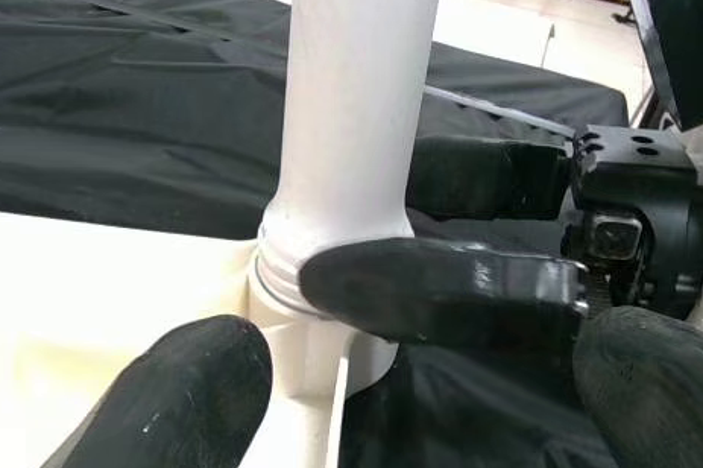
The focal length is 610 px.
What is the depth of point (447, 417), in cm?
20.4
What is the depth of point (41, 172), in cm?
27.7
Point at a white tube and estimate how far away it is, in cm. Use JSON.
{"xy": [363, 3], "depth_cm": 14.5}
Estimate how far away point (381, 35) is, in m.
0.149
